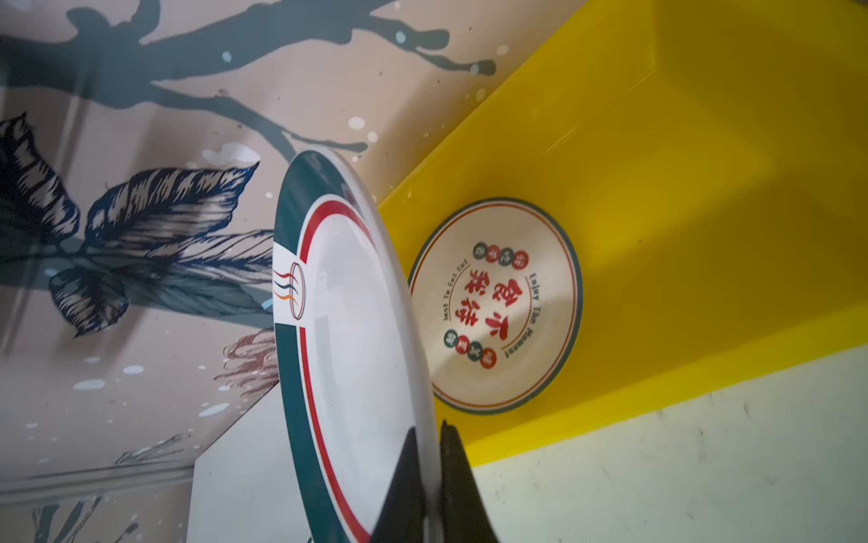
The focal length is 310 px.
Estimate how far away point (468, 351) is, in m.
0.31
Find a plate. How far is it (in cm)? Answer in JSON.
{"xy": [495, 276], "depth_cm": 31.2}
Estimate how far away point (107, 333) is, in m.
0.39
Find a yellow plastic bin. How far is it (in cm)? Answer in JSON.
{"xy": [631, 159], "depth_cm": 26.5}
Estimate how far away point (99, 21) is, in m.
0.20
